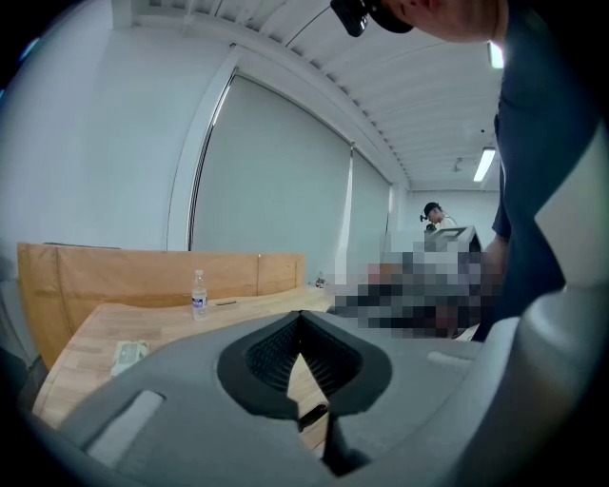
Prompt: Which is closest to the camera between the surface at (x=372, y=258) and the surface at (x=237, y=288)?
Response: surface at (x=237, y=288)

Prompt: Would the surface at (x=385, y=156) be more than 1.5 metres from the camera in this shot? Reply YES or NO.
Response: YES

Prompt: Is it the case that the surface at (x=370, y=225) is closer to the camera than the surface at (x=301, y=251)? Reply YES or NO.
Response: NO

